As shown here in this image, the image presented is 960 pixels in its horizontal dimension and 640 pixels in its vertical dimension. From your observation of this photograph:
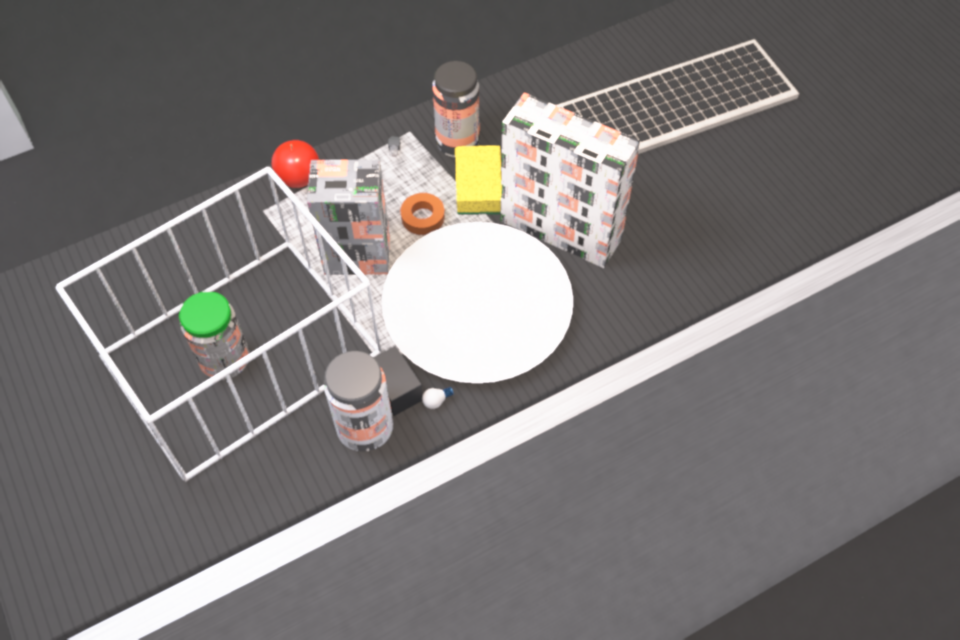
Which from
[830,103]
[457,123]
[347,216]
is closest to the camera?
[347,216]

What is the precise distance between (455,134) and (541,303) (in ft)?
0.96

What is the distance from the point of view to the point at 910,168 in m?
1.53

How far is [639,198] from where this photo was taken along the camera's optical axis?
1.51 meters

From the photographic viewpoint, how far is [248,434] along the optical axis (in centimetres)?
130.1

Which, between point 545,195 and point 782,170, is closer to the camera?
point 545,195

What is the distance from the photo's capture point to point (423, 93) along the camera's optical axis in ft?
8.00

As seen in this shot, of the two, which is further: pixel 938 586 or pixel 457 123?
pixel 938 586

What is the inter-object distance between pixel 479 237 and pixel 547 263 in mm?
105

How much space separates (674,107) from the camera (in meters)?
1.58

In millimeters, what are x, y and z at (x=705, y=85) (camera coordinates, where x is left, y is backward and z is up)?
(-351, -1601, 365)

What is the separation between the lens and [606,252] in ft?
4.62

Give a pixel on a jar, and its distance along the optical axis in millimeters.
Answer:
(213, 333), 1256 millimeters

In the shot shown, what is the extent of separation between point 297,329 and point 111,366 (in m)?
0.21

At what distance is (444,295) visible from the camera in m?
1.41

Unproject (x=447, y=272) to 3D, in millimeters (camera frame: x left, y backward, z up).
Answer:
(45, -1434, 66)

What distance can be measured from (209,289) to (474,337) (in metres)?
0.37

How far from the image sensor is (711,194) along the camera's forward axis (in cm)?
151.0

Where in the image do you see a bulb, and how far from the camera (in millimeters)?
[436,397], 1310 millimeters
